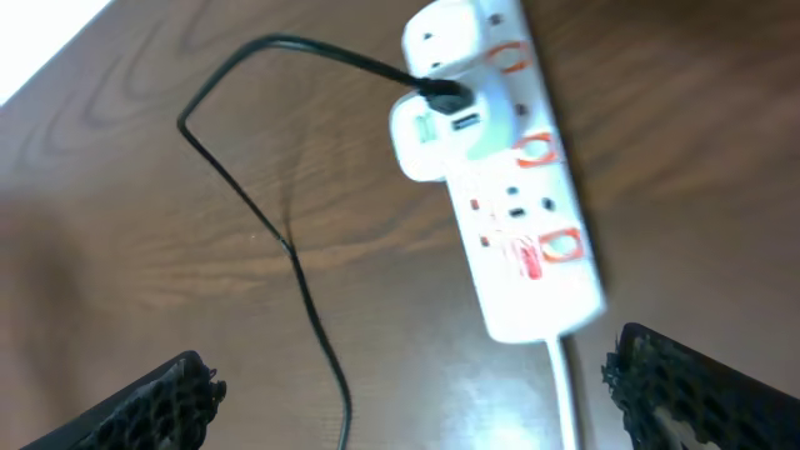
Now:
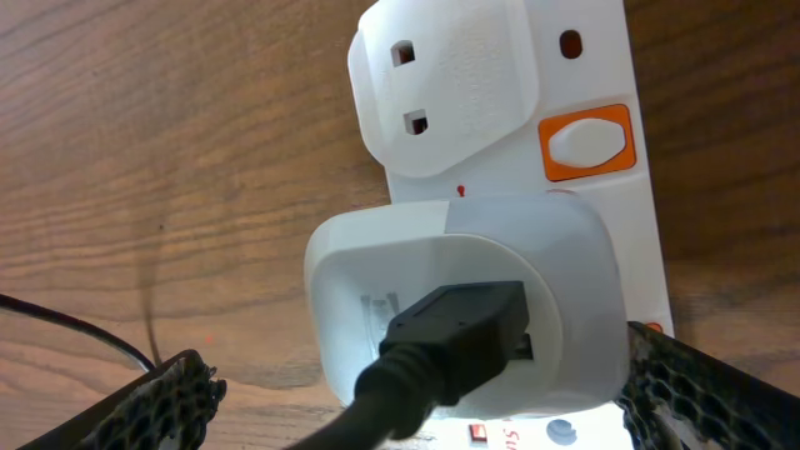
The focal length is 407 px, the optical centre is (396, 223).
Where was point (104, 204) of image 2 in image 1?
[260, 157]
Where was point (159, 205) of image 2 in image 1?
[295, 149]
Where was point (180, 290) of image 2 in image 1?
[308, 197]
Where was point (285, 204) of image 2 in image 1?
[370, 131]
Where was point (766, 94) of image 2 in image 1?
[589, 30]
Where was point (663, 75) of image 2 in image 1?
[546, 30]
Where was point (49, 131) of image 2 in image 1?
[226, 121]
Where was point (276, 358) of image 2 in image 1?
[368, 222]
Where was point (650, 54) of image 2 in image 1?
[539, 21]
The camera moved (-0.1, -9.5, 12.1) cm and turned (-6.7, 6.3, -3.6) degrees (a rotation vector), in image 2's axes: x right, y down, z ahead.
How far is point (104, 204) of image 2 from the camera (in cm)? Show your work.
In image 1: (260, 157)
Lens distortion: small
Corrected for the turn = (260, 157) rotated by (6.7, -6.3, 3.6) degrees = (210, 92)
Parallax in y = 92 − 204 = -112 px
Pixels from centre = 92 − 223 = -131 px
Depth = (focal length × move down − pixels from centre × move ahead) / parallax = (407 × (-9.5) − (-131) × 12.1) / (-112) = (-3866.5 − (-1585.1)) / (-112) = -2281.4 / (-112) = 20.4 cm
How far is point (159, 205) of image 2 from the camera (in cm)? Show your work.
In image 1: (295, 149)
Lens distortion: small
Corrected for the turn = (295, 149) rotated by (6.7, -6.3, 3.6) degrees = (249, 87)
Parallax in y = 87 − 205 = -118 px
Pixels from centre = 87 − 223 = -136 px
Depth = (focal length × move down − pixels from centre × move ahead) / parallax = (407 × (-9.5) − (-136) × 12.1) / (-118) = (-3866.5 − (-1645.6)) / (-118) = -2220.9 / (-118) = 18.8 cm
